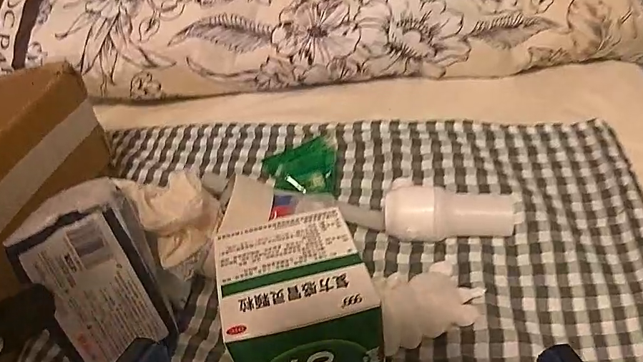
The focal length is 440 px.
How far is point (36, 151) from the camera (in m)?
0.29
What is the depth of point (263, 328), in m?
0.19
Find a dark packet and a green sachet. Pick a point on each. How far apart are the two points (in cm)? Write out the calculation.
Dark packet: pixel (97, 280), depth ≈ 25.0 cm
Green sachet: pixel (304, 164), depth ≈ 37.9 cm
Offset across the image ≈ 15.0 cm
Depth offset = 37.9 - 25.0 = 12.9 cm
Straight-line distance = sqrt(offset across the image^2 + depth offset^2) = sqrt(15.0^2 + 12.9^2) = 19.8 cm
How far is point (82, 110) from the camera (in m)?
0.35
